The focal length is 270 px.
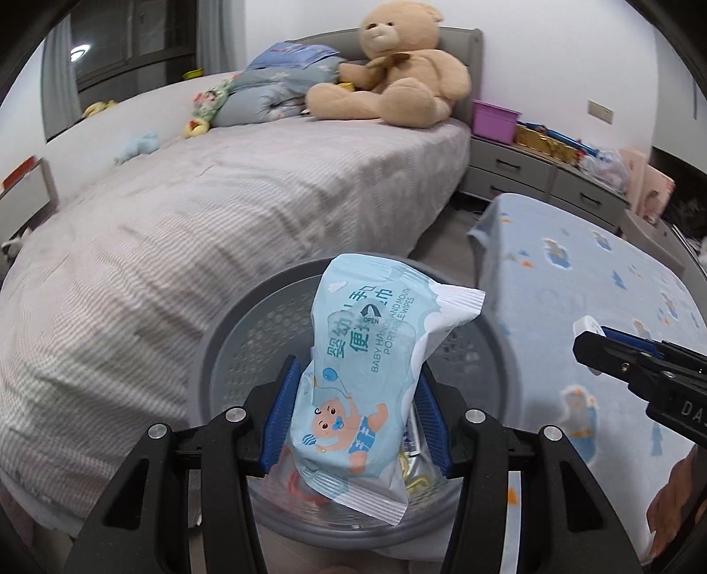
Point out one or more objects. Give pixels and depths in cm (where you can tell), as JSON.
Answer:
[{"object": "purple box", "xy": [493, 119], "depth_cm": 96.3}, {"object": "grey-striped bed", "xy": [221, 212], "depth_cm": 30.7}, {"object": "grey perforated bin", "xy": [248, 331], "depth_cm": 25.8}, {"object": "big teddy bear", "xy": [398, 75]}]

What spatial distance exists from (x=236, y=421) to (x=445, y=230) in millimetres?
1317

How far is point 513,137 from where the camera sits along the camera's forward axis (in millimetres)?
1000

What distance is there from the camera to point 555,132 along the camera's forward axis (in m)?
0.963

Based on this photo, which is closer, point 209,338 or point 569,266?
point 209,338

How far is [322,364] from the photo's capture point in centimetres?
10.0

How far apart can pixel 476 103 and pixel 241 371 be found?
1.407 metres

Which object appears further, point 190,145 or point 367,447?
point 190,145

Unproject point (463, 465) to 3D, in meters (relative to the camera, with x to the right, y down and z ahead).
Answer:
(0.030, 0.045, 0.061)

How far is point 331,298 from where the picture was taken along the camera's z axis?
0.381ft

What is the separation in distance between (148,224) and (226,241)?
13.2 centimetres

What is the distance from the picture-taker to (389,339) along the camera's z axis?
9.5cm

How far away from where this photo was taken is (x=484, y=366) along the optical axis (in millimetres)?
216

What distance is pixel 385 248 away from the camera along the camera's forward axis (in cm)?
67.3

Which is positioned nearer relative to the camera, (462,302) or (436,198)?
(462,302)

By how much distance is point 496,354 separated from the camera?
0.200 meters

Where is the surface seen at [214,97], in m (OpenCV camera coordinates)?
(-0.762, -1.105, 1.009)

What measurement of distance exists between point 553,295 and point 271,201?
0.398m
